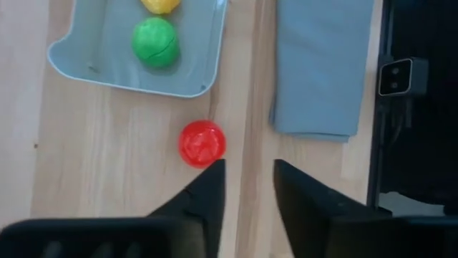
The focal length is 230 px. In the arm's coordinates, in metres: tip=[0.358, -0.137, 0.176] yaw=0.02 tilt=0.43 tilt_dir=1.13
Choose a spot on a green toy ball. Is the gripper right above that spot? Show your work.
Green toy ball: at (155, 42)
Where the gripper would land: (214, 153)
Gap right in the image: about -0.061 m
Gap up in the image: about 0.111 m
Image right, in the arm's axes = (cos(yaw), sin(yaw)) = (cos(0.02), sin(0.02)) = (1.000, 0.020)
Image up, in the arm's axes = (-sin(yaw), cos(yaw)) = (-0.020, 1.000)
Move = gap right * image right + gap up * image up = -0.061 * (1.000, 0.020) + 0.111 * (-0.020, 1.000) = (-0.063, 0.110) m
Target = tip + move = (0.358, -0.137) + (-0.063, 0.110) = (0.295, -0.027) m
Distance to move = sqrt((-0.063)^2 + 0.110^2) = 0.127 m
Lined up (within 0.02 m)? 0.127 >= 0.02, so no
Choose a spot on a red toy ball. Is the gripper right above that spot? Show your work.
Red toy ball: at (202, 142)
Where the gripper would land: (214, 153)
Gap right in the image: about -0.014 m
Gap up in the image: about 0.011 m
Image right, in the arm's axes = (cos(yaw), sin(yaw)) = (cos(0.02), sin(0.02)) = (1.000, 0.020)
Image up, in the arm's axes = (-sin(yaw), cos(yaw)) = (-0.020, 1.000)
Move = gap right * image right + gap up * image up = -0.014 * (1.000, 0.020) + 0.011 * (-0.020, 1.000) = (-0.014, 0.011) m
Target = tip + move = (0.358, -0.137) + (-0.014, 0.011) = (0.344, -0.126) m
Distance to move = sqrt((-0.014)^2 + 0.011^2) = 0.018 m
Lined up (within 0.02 m)? 0.018 < 0.02, so yes
